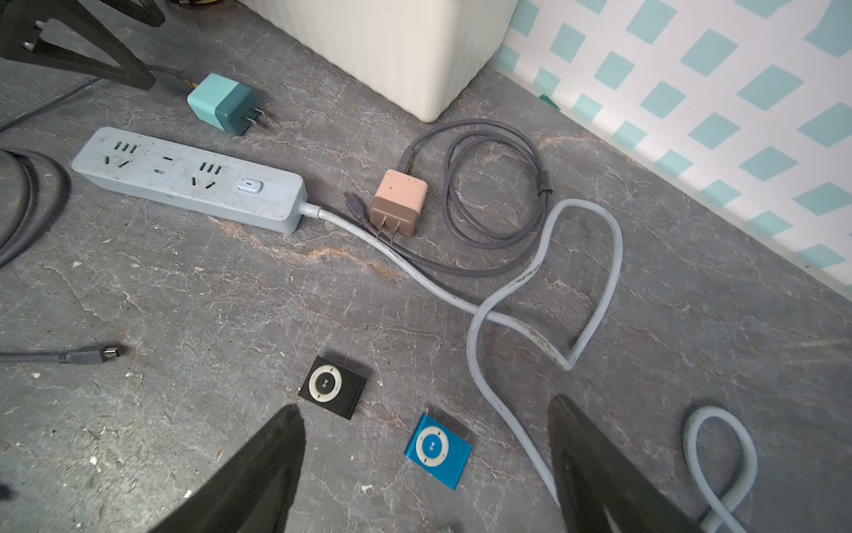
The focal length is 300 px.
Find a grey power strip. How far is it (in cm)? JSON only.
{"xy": [175, 174], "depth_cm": 24.0}
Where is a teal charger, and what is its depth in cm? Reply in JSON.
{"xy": [223, 102], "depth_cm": 27.1}
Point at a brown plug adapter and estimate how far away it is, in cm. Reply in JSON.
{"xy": [400, 195], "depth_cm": 25.9}
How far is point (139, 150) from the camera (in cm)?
24.4
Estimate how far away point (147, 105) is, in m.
0.294
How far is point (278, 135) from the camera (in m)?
0.299
